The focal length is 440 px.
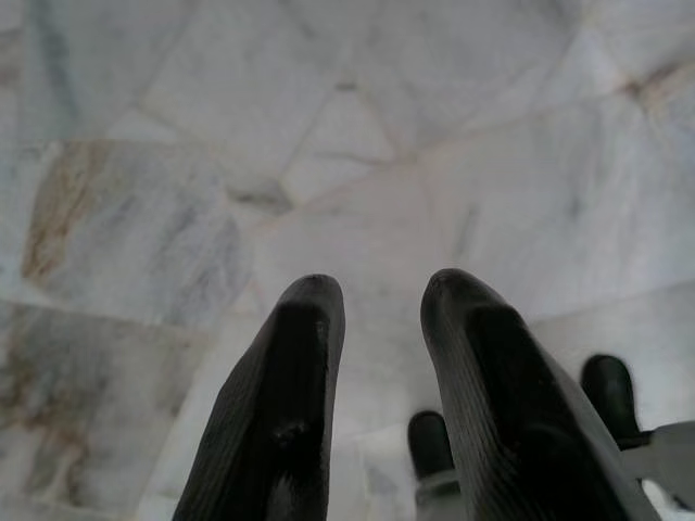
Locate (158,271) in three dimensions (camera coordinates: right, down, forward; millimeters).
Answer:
(-345, 21, 780)

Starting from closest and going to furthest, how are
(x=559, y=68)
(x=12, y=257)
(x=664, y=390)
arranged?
(x=664, y=390) → (x=559, y=68) → (x=12, y=257)

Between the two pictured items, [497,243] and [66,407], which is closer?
[497,243]

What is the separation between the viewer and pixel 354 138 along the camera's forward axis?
2.487 ft

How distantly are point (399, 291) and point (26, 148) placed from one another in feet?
2.579

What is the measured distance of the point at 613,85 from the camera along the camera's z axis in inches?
28.07

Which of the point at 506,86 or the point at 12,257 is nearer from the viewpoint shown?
the point at 506,86

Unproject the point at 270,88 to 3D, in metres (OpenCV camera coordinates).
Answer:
(-0.148, -0.322, 0.812)

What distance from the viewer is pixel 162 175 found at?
81.4 cm

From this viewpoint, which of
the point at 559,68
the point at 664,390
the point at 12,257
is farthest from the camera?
the point at 12,257

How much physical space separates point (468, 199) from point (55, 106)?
819mm

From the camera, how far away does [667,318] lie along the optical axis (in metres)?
0.658

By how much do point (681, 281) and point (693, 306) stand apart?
0.132 feet

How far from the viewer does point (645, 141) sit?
2.280 feet

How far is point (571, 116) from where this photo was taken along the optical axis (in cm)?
71.3

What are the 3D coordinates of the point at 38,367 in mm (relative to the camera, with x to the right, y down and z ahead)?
(-587, 202, 816)

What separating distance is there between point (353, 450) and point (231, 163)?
537mm

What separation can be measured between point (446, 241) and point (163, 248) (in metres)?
0.500

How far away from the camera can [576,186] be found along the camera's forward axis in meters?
0.698

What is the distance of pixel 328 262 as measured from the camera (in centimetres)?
73.0

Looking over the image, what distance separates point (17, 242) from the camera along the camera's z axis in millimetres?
843

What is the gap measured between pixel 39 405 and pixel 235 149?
1.968 ft
